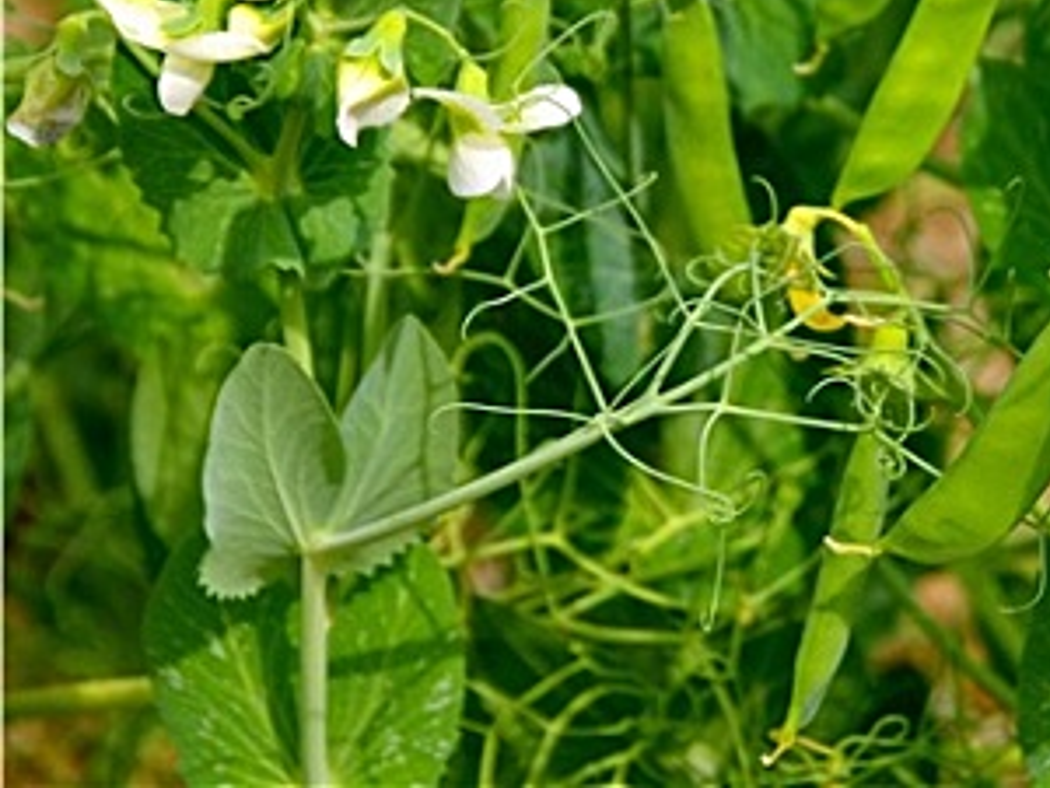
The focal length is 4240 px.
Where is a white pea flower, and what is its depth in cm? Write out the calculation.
Position in the image: (495, 131)
Edges: (446, 173), (565, 85)
Size in pixels = √((565 - 446)² + (173 - 85)²) = 148 px
True size ≈ 3.0 cm
Distance = focal length · true size / size in pixels = 4240 · 3.0 / 148 = 85.9 cm
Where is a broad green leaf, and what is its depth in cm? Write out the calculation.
Position in the image: (397, 439)
Edges: (362, 569), (425, 330)
Size in pixels = √((425 - 362)² + (569 - 330)²) = 247 px
True size ≈ 5.2 cm
Distance = focal length · true size / size in pixels = 4240 · 5.2 / 247 = 89.3 cm
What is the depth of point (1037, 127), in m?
0.97
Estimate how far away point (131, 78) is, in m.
0.90
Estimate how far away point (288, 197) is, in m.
0.91
